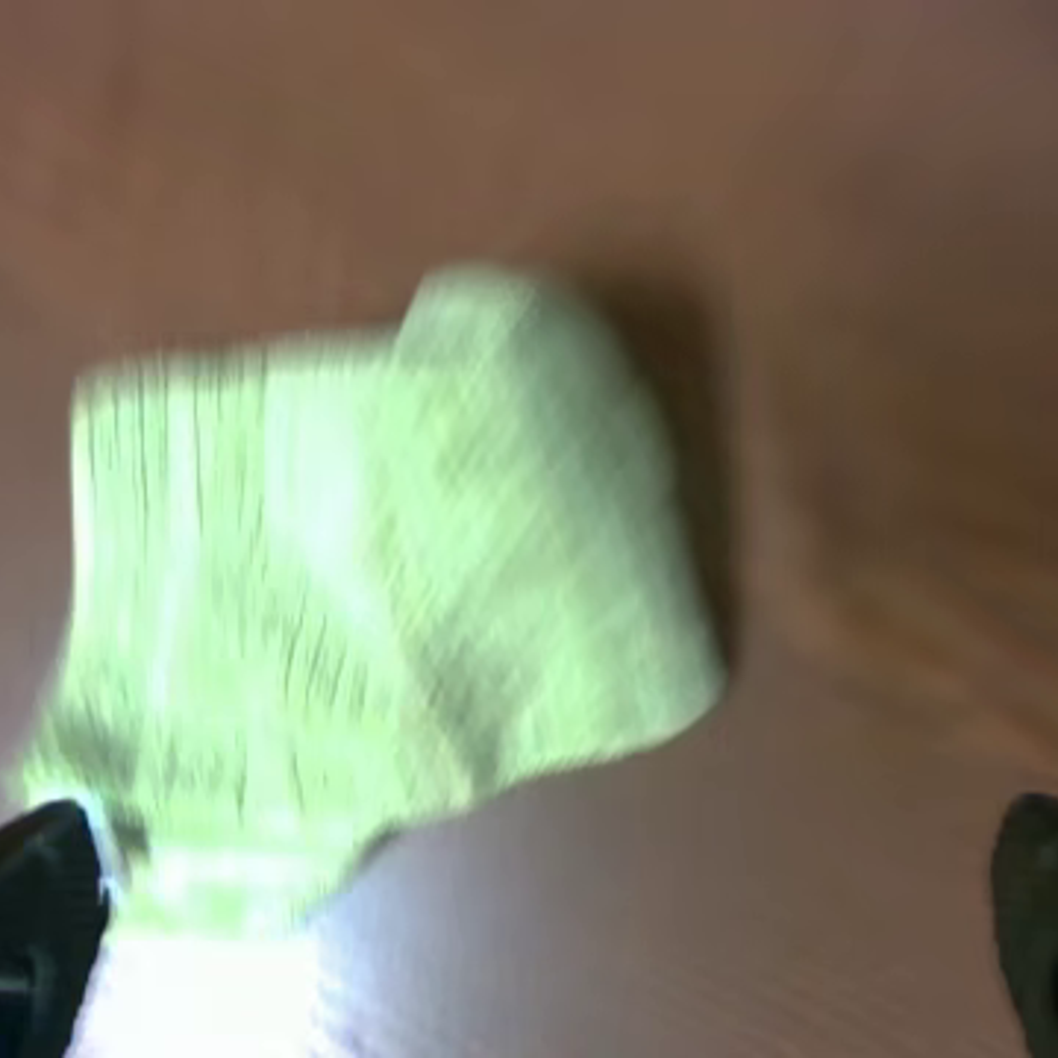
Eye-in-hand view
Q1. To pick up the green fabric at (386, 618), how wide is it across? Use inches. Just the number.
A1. 7.4

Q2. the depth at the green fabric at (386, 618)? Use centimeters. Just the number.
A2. 27.1

